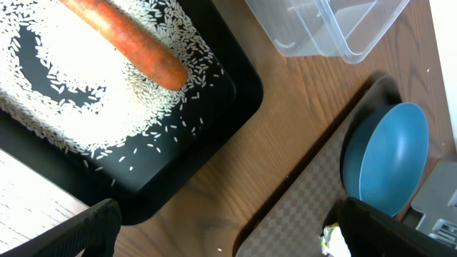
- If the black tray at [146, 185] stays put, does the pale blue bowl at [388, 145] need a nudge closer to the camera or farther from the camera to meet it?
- closer
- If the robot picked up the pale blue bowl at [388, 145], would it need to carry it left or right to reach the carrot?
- left
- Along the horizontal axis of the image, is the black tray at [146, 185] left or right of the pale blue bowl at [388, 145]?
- left
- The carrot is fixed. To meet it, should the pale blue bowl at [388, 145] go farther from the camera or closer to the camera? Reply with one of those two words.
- closer
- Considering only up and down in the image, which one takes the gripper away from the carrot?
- down
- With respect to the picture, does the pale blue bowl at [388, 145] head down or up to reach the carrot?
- up
